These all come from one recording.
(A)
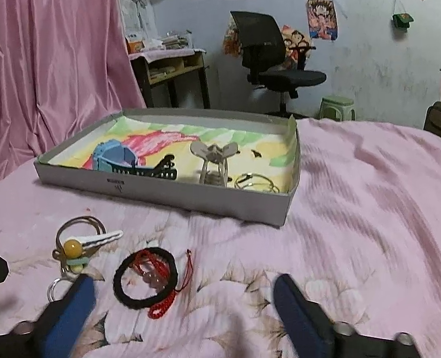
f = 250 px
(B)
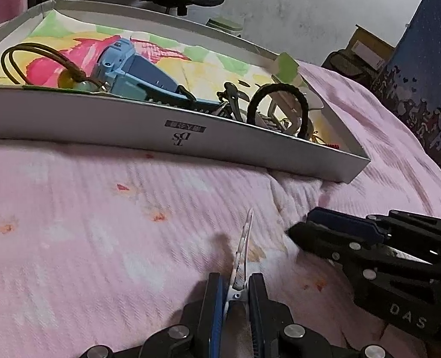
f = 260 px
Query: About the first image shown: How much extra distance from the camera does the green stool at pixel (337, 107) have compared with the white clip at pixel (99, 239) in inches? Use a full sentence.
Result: The range offset of the green stool at pixel (337, 107) beyond the white clip at pixel (99, 239) is 58.7 inches.
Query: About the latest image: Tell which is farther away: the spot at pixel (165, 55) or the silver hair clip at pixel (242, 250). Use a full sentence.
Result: Between the spot at pixel (165, 55) and the silver hair clip at pixel (242, 250), the more distant from the lens is the spot at pixel (165, 55).
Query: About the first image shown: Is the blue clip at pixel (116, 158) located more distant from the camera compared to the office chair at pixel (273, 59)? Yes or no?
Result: no
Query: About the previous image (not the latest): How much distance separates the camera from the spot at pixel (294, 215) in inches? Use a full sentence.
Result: The spot at pixel (294, 215) appears at a camera distance of 9.3 inches.
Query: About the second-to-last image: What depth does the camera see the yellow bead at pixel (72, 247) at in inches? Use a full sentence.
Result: The distance from the camera to the yellow bead at pixel (72, 247) is 7.0 inches.
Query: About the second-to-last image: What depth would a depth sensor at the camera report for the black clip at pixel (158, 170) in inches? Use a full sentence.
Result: Relative to the camera, the black clip at pixel (158, 170) sits at a depth of 10.5 inches.
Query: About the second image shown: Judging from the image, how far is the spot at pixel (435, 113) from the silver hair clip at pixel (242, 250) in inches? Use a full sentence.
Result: Measured point to point, the spot at pixel (435, 113) and the silver hair clip at pixel (242, 250) are 48.7 inches apart.
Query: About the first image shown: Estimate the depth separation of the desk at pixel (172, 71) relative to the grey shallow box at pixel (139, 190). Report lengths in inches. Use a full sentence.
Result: Relative to the camera, the desk at pixel (172, 71) is deeper than the grey shallow box at pixel (139, 190) by 43.7 inches.
